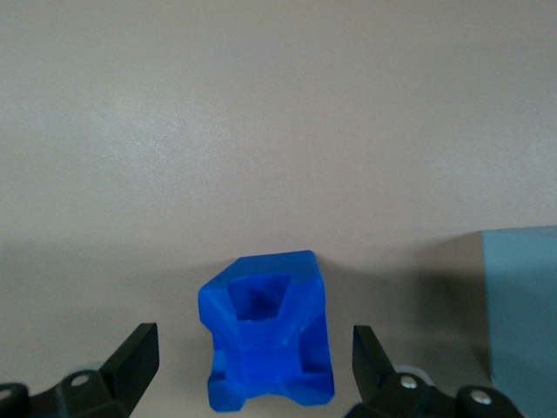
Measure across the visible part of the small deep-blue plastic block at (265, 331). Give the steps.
True size ≈ 4.1 cm
Edges: (212, 337), (326, 326)
Size in pixels = √((326 - 212)² + (337 - 326)²) = 115 px
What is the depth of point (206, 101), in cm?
19.9
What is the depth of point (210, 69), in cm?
20.0
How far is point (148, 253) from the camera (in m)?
0.199
